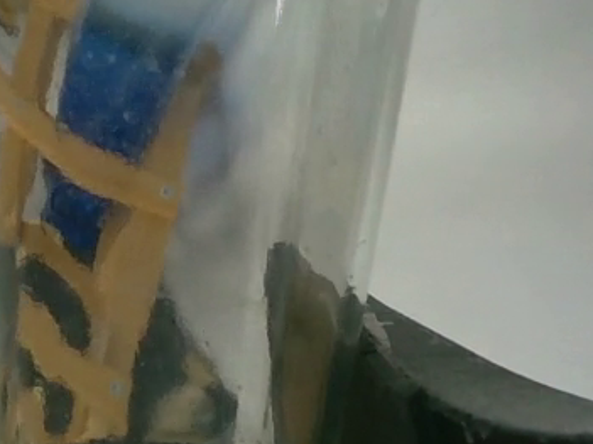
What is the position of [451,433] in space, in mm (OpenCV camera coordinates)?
(13, 18, 69)

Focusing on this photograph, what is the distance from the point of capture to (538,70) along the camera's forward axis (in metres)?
0.30

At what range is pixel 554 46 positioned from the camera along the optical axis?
0.954 ft

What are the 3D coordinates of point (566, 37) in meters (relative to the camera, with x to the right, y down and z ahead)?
(0.097, -0.068, 0.287)

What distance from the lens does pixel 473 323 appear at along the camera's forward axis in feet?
1.20

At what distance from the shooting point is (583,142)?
0.30 meters

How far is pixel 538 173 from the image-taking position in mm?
315

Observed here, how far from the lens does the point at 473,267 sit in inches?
13.92

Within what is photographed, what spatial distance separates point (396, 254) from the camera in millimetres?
385

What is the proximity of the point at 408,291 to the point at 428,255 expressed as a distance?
27 mm

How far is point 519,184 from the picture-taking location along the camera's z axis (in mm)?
322

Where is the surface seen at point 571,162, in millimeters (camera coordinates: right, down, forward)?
(103, -23, 303)

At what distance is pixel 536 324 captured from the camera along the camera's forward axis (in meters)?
0.34

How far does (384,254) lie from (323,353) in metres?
0.28
